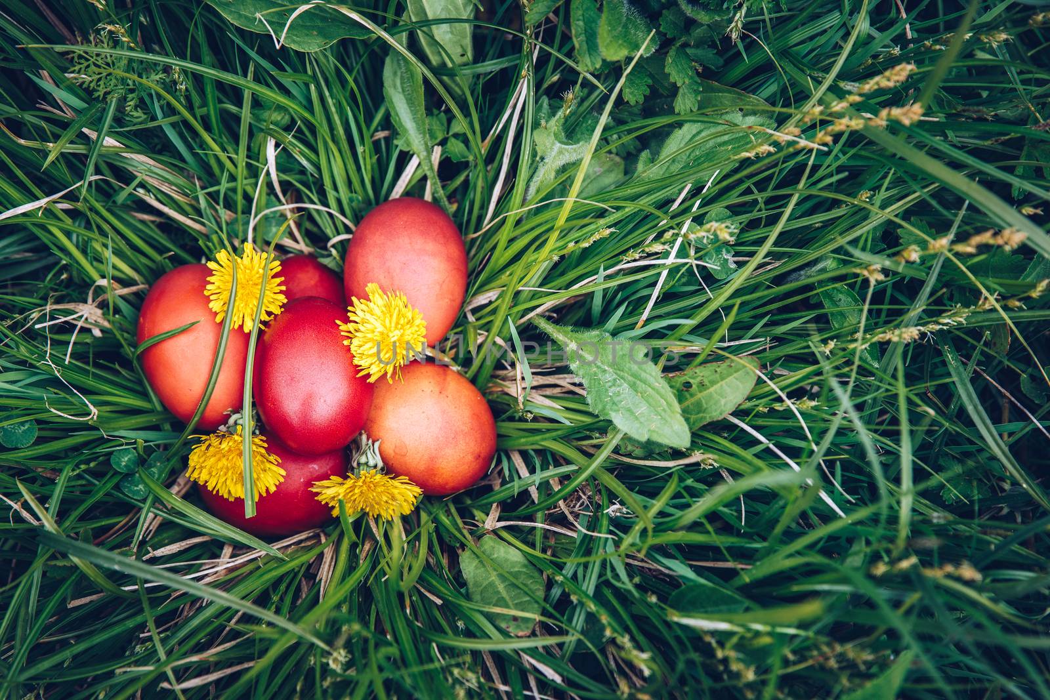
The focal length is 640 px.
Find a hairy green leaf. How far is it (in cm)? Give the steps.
Location: (411, 113)
Endpoints: (392, 50), (446, 208)
Size in the image = √((446 − 392)² + (208 − 50)²) = 167 px
True size ≈ 6.5 cm
Distance from the camera = focal length × true size ÷ size in the image = 640 × 6.5 ÷ 167 = 24.9 cm
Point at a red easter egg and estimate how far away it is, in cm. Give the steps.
Location: (190, 348)
Endpoints: (167, 273), (213, 428)
Size in the image = √((213 − 167)² + (428 − 273)²) = 162 px
True size ≈ 5.8 cm
Distance from the camera = focal length × true size ÷ size in the image = 640 × 5.8 ÷ 162 = 22.9 cm
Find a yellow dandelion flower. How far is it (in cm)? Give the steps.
Location: (370, 493)
Endpoints: (310, 489), (422, 494)
Size in the image = √((422 − 310)² + (494 − 489)²) = 112 px
True size ≈ 3.9 cm
Distance from the camera = focal length × true size ÷ size in the image = 640 × 3.9 ÷ 112 = 22.3 cm
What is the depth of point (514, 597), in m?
0.232
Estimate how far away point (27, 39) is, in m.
0.238
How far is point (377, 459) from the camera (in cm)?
23.2
